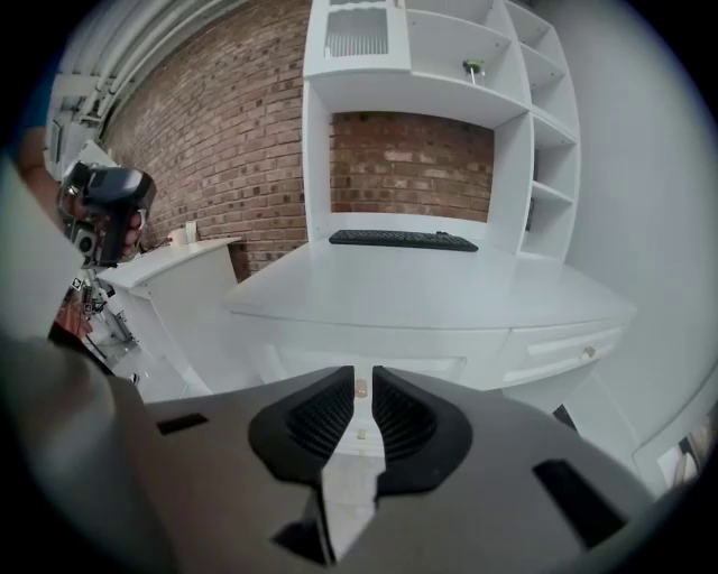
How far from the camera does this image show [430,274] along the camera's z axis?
30.3 centimetres

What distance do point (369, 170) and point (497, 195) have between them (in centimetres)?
55.6

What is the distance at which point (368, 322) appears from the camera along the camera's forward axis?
184 mm

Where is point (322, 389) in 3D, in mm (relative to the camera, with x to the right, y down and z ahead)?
(-20, 50, 74)

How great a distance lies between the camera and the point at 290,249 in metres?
0.857

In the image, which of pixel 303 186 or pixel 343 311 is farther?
pixel 303 186

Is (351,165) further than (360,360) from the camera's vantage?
Yes

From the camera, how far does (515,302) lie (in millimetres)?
216

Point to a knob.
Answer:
(586, 352)

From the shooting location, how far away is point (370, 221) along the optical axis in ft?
2.242

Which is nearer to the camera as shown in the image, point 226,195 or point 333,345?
point 333,345

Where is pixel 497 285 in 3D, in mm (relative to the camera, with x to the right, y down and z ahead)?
(247, -4, 267)

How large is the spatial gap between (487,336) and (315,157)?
2.059 ft

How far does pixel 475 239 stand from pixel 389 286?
609 mm

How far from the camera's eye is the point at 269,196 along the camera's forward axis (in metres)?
0.738

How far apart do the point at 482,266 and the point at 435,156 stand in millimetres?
586

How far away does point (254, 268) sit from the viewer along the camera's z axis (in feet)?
3.024

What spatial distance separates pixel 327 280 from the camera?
26.9cm
